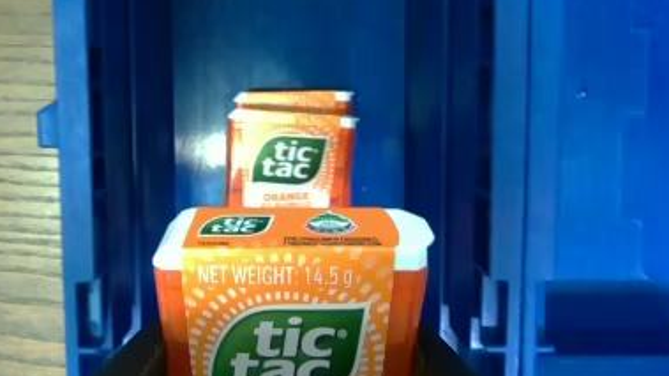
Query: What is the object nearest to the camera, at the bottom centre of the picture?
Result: It is a box of Tic Tac mints.
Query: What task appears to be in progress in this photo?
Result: The gripper appears to be picking up small packs from a container or placing them into it.
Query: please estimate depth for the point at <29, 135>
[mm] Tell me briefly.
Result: I'd say 192 mm.
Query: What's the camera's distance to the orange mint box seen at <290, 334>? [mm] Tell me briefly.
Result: 78 mm, roughly.
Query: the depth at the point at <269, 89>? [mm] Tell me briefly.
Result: I'd say 193 mm.
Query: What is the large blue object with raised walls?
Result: A plastic bin
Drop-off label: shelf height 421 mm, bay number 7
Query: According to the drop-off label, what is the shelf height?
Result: 421 mm
